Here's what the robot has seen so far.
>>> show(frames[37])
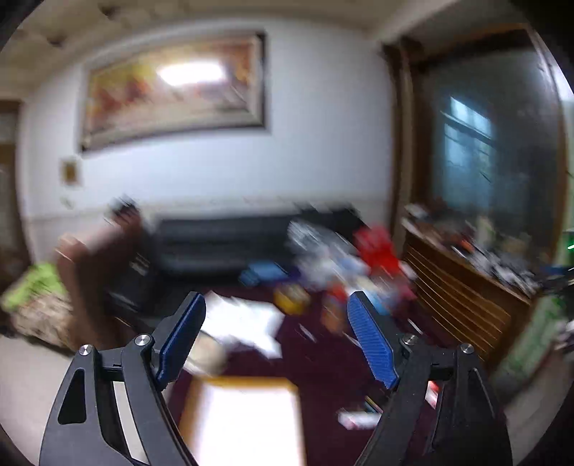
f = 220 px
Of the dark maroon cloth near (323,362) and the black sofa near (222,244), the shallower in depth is the dark maroon cloth.
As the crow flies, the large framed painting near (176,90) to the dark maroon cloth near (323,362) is 6.8 ft.
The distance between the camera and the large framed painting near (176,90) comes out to 4.7 ft.
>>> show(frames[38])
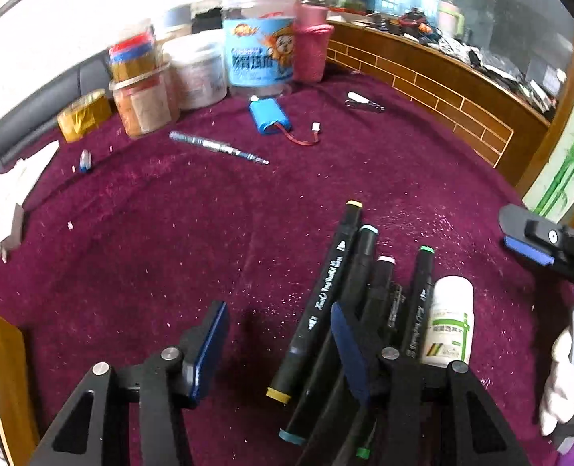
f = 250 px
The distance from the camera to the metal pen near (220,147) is 0.8 ft.
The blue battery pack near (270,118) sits 0.8 ft from the camera.
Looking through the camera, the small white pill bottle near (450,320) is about 0.4 ft away.
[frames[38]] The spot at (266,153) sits 0.8 ft from the camera.
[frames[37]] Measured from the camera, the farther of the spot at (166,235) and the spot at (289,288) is the spot at (166,235).
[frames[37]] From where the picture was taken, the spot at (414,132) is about 4.5 ft away.
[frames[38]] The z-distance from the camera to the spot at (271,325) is 0.5 ft.
